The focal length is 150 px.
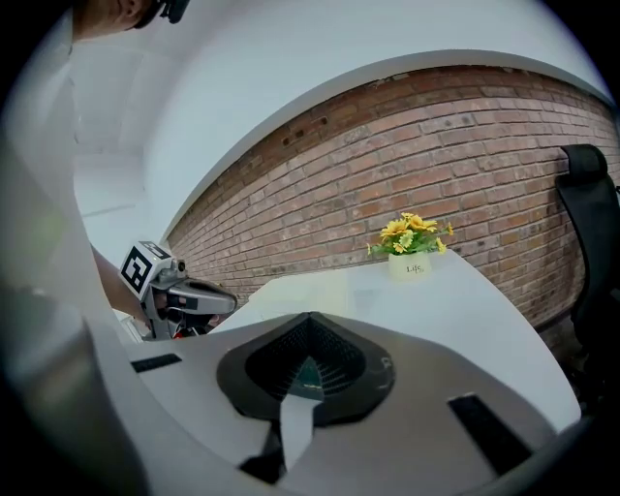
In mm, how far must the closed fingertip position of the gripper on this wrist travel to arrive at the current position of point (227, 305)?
148

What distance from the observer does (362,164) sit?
48.6 centimetres

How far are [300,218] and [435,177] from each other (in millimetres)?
555

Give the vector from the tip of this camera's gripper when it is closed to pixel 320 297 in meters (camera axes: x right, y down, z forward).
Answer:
(0.022, 0.053, 0.182)

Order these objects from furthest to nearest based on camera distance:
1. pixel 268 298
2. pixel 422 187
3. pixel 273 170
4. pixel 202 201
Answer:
pixel 202 201 > pixel 273 170 > pixel 422 187 > pixel 268 298

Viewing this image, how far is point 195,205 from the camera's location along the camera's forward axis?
1008 millimetres

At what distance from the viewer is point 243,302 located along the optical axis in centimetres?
105.4

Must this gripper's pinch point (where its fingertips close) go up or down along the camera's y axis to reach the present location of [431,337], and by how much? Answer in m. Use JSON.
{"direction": "down", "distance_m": 0.102}

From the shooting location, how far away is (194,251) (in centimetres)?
122.0

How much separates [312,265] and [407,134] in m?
0.666

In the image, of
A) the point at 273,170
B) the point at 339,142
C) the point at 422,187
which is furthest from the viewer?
the point at 273,170

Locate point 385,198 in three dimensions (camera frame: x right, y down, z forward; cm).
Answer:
(26.3, -17.4, 48.8)

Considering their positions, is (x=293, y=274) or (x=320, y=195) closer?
(x=320, y=195)

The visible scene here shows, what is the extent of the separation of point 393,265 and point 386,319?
17.8cm

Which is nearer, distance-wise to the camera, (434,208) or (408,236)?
(408,236)

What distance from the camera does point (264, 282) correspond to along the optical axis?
868 mm

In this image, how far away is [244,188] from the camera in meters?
0.740

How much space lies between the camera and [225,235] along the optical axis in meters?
0.921

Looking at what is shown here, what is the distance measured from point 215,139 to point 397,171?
2.783 ft

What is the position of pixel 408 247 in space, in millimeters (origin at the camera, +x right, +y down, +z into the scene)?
(252, 4, 347)

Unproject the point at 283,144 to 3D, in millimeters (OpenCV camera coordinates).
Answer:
(-133, -459, 583)

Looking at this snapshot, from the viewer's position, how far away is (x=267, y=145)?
613mm

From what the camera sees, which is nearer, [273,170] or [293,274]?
[273,170]

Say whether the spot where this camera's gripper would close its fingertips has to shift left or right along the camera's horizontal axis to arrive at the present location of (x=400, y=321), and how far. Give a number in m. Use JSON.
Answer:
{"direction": "right", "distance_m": 0.184}

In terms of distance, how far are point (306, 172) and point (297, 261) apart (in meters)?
0.410

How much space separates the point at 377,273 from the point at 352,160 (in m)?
0.424

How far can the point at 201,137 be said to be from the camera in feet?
1.991
